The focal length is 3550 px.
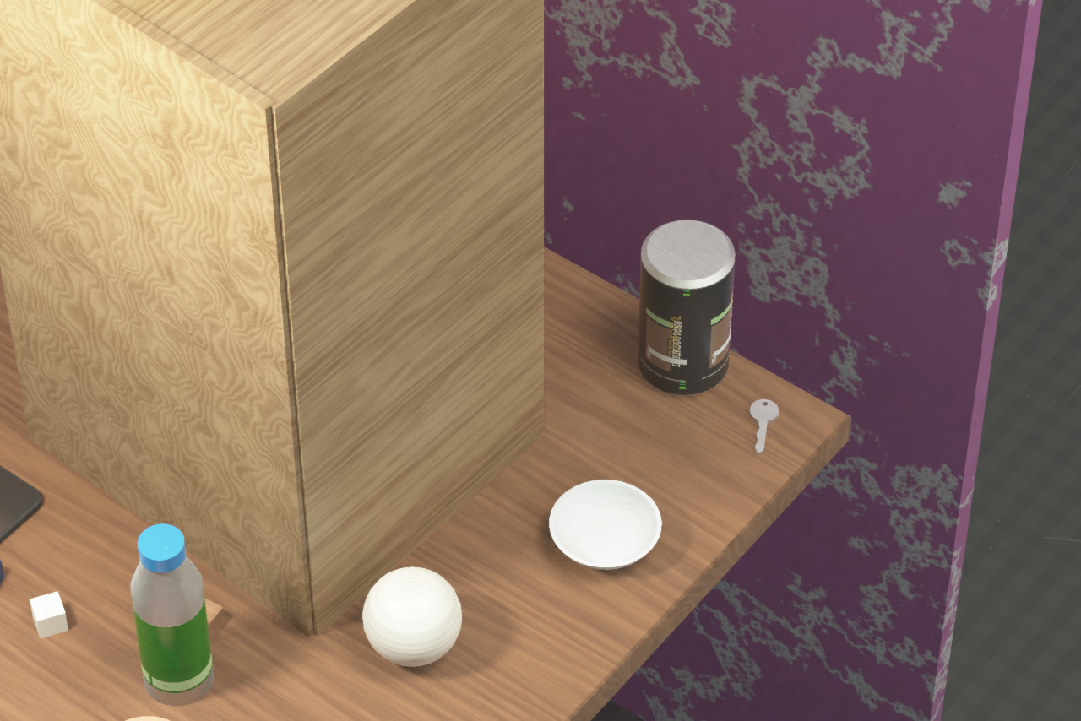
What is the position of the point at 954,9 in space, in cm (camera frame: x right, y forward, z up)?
(28.8, 247.4, 24.4)

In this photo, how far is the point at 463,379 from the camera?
239.7cm

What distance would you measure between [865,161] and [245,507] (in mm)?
571

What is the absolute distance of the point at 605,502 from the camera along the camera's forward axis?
8.149ft

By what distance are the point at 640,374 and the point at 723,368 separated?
62 millimetres

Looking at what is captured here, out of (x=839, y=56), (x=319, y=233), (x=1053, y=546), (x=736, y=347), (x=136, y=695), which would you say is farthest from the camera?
(x=1053, y=546)

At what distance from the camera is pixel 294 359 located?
2.206m

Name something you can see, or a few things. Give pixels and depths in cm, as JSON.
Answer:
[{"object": "bowl", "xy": [605, 523], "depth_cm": 247.8}, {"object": "block", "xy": [48, 615], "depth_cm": 240.6}]

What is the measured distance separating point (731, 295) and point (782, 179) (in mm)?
229

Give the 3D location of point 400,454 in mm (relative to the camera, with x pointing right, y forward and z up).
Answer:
(-94, 2380, -63)

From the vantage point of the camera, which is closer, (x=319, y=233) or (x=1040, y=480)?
(x=319, y=233)

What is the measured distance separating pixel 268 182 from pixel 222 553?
1.383ft

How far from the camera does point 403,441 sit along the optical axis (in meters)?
2.373

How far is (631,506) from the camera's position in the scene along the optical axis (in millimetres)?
2479

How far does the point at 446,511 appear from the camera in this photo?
247.7cm

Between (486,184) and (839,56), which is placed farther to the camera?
(839,56)

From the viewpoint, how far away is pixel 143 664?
2.365m

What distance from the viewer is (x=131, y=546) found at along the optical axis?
8.106 ft
